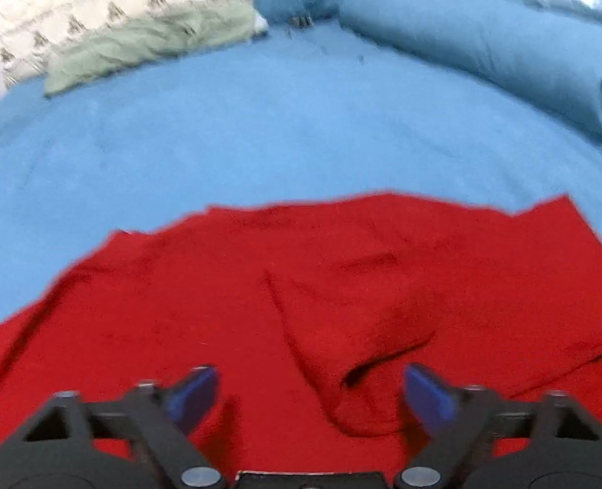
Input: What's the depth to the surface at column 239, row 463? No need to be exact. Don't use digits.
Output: Fourteen centimetres.
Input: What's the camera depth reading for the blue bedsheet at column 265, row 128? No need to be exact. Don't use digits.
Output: Forty-one centimetres.
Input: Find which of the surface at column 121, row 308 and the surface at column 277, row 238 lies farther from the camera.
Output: The surface at column 277, row 238.
